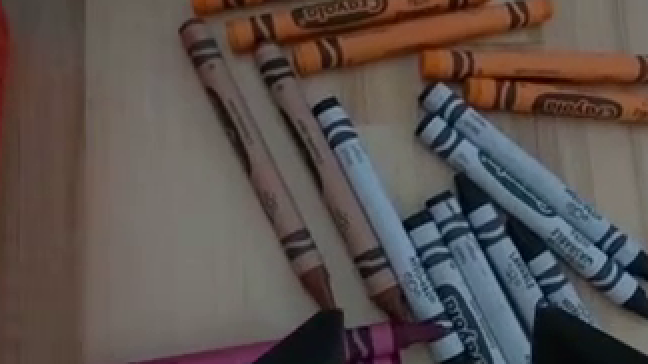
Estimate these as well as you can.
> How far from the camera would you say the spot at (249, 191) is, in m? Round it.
0.18 meters
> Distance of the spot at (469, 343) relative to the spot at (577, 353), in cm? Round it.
9 centimeters
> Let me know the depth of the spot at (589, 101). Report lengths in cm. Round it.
19 centimeters
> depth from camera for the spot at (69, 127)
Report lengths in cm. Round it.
19 centimeters
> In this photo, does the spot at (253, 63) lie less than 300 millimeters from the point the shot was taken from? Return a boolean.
true
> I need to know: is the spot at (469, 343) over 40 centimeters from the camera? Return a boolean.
false
